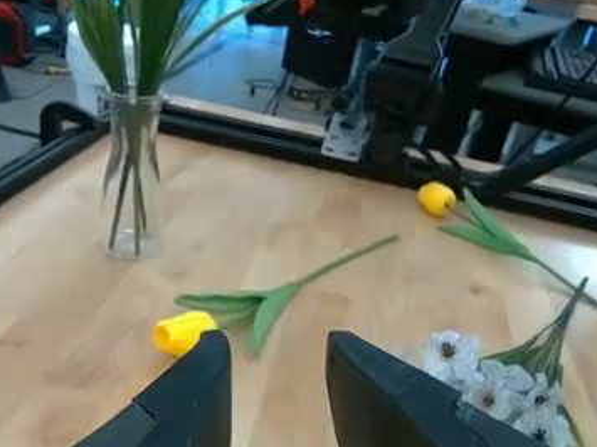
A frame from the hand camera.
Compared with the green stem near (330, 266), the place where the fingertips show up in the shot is lower.
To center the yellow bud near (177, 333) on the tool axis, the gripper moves 48 millimeters left and 110 millimeters down.
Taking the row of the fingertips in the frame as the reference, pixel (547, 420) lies below it.
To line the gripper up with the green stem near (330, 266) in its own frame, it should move 84 millimeters right and 120 millimeters down.
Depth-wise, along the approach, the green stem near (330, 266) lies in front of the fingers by 402 millimeters.
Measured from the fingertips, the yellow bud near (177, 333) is 265 millimeters away.
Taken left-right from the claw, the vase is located 100 millimeters left.
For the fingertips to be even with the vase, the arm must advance 377 millimeters.
